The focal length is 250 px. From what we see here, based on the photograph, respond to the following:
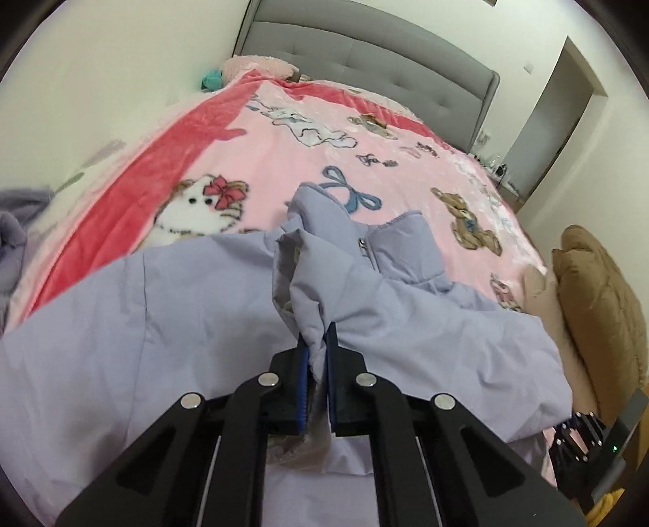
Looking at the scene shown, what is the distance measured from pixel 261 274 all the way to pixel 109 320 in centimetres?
15.5

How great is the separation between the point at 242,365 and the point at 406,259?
0.721ft

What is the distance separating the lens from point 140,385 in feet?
0.467

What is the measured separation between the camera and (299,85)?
0.839 metres

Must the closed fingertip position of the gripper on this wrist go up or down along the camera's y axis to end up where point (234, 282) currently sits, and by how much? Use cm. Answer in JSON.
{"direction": "up", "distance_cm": 2.7}

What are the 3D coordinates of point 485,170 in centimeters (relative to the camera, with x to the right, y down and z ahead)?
(107.2, -67.2, 127.1)

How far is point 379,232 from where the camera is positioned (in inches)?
12.40

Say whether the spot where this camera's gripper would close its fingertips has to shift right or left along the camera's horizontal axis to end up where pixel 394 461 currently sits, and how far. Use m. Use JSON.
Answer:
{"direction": "right", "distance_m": 0.017}

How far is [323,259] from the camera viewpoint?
0.421ft

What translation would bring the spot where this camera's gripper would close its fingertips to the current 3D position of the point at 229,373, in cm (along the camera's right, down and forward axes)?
(-6.9, 4.1, 4.2)

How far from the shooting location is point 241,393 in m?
0.066

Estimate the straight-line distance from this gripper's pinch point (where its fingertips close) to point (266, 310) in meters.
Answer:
0.099

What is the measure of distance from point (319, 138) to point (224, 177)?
0.319 m

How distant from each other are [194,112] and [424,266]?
0.621m

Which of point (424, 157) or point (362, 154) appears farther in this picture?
point (424, 157)

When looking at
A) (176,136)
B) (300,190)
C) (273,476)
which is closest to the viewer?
(273,476)

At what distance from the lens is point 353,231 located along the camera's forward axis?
29.5 cm

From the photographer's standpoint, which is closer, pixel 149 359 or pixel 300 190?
pixel 149 359

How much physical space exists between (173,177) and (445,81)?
153.7 cm

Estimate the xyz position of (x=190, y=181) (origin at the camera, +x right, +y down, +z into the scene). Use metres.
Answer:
(-0.196, -0.139, 0.322)

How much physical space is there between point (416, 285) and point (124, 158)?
518mm

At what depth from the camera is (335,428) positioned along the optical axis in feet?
0.204

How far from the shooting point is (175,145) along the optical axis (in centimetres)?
38.3

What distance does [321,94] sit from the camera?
0.827 m

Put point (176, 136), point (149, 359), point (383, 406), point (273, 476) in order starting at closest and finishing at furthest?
point (383, 406)
point (273, 476)
point (149, 359)
point (176, 136)

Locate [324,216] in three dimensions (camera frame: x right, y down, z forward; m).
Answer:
(0.004, -0.063, 0.272)

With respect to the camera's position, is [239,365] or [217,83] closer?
[239,365]
